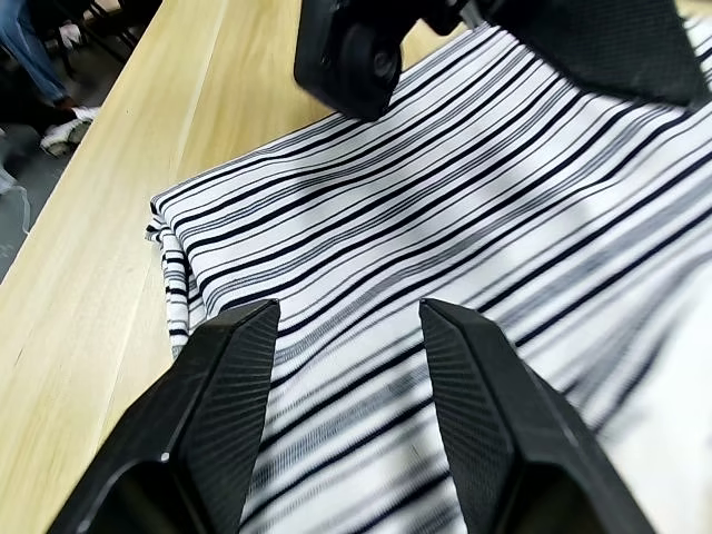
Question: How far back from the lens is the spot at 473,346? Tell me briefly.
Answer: The spot at 473,346 sits about 66 mm away.

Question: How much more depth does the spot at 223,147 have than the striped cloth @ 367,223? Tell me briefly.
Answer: The spot at 223,147 is 65 mm farther back.

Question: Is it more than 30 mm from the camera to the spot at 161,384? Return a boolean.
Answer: true

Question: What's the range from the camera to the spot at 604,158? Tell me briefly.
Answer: Approximately 155 mm.

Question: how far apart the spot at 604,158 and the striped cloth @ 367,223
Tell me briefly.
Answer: About 112 mm, straight-line.

